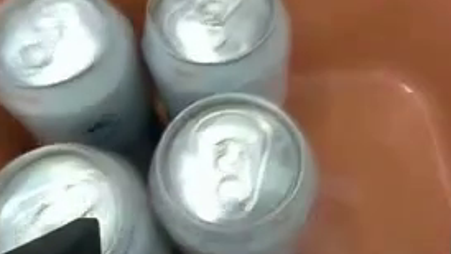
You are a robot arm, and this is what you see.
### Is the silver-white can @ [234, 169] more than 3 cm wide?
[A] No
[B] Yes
B

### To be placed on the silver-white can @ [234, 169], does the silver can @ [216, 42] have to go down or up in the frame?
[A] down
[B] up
A

